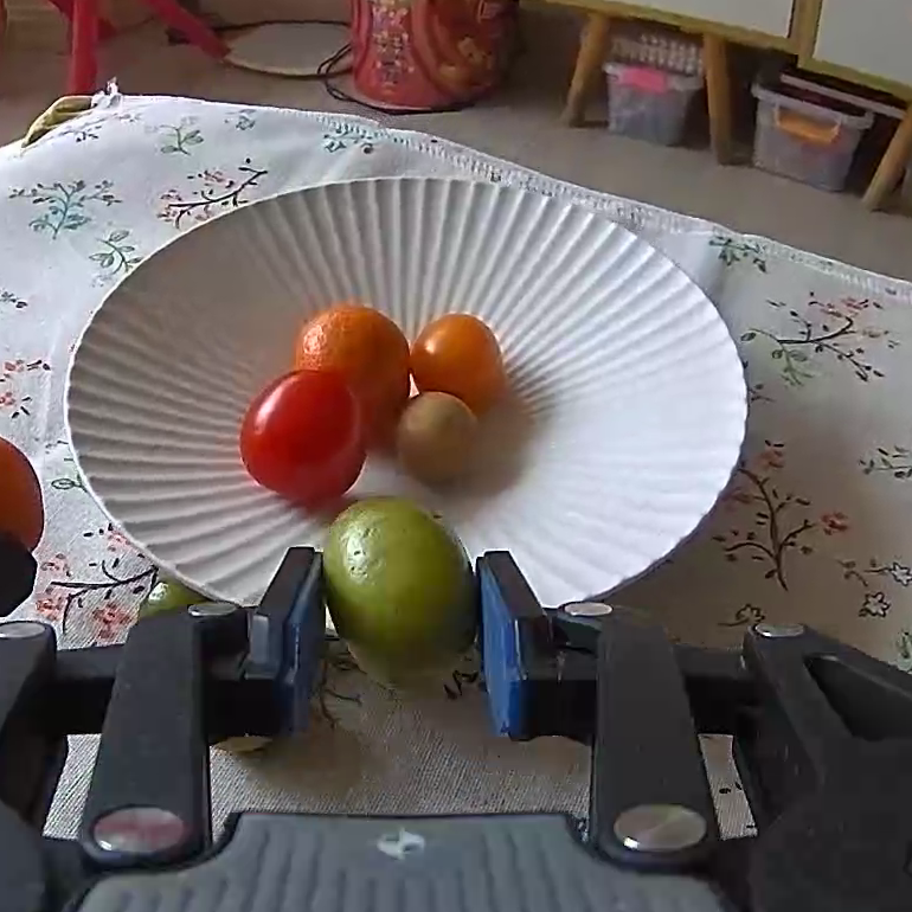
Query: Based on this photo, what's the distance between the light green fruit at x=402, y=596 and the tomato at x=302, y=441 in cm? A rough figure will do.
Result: 11cm
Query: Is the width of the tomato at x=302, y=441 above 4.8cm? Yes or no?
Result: no
